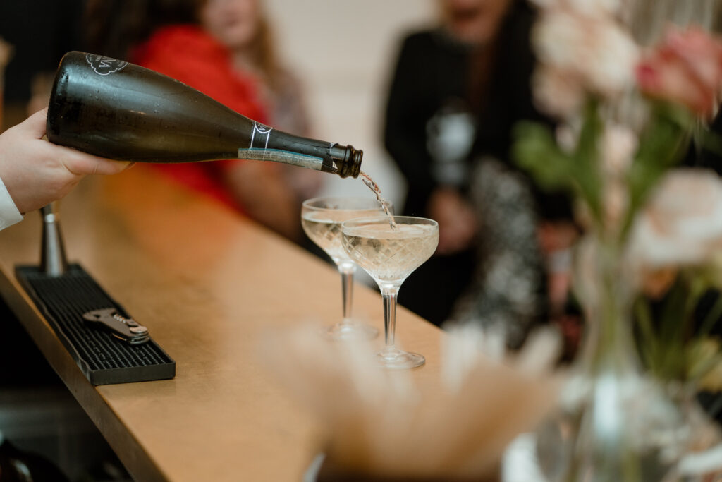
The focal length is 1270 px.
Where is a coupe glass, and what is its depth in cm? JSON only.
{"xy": [390, 267], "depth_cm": 125.2}
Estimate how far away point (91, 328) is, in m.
1.366
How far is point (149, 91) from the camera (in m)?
1.272
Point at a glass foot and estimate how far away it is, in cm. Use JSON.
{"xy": [351, 332], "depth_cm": 135.1}
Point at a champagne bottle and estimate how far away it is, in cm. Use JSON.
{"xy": [168, 121], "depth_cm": 129.0}
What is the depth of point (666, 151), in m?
1.289
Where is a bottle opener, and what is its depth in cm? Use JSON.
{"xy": [118, 325], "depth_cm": 134.7}
